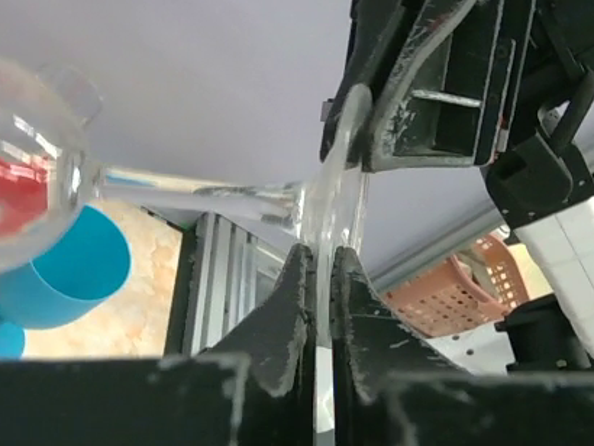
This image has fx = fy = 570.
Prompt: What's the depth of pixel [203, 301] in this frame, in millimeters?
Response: Maybe 723 millimeters.

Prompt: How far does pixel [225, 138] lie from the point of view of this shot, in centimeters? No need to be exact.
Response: I'd say 73 centimeters.

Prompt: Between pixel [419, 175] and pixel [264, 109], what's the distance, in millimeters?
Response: About 241 millimeters apart.

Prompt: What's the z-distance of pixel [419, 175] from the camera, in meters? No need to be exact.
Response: It's 0.78 meters away.

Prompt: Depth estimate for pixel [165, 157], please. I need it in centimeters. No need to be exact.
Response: Maybe 75 centimeters.

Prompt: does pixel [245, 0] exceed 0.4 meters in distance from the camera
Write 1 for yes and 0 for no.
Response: 1

